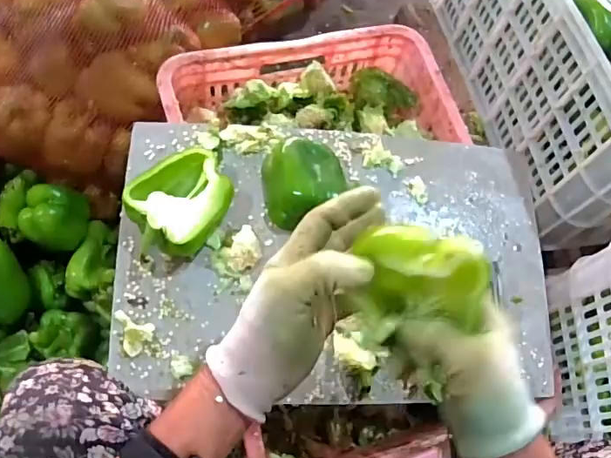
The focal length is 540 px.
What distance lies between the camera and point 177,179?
52.5 centimetres

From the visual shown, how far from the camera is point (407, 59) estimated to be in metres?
0.697

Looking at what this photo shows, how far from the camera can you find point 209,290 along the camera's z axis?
0.505 meters

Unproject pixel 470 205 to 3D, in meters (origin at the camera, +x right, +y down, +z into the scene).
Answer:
(0.185, -0.028, 0.582)

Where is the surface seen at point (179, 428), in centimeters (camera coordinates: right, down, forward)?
(-7.3, 11.7, 29.3)

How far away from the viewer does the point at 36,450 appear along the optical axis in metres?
0.284

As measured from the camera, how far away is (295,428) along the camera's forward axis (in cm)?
62.5

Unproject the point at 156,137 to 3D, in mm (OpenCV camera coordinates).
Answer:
(-159, -101, 558)

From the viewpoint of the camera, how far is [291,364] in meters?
0.316

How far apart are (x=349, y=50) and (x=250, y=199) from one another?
0.267 m

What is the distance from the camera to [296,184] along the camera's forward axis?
52.2cm

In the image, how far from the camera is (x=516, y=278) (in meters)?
0.559

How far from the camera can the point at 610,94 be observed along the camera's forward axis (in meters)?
0.499
